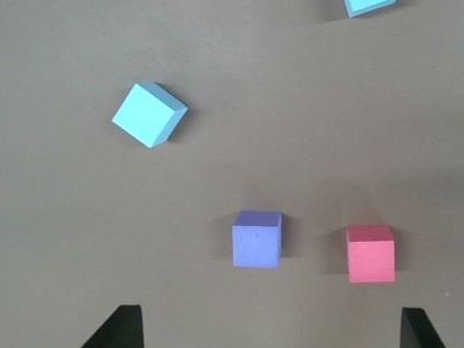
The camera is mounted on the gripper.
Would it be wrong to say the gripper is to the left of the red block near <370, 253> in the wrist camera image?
no
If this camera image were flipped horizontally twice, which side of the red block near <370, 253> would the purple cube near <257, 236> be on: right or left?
left
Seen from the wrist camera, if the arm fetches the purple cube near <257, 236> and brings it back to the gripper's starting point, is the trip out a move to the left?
yes
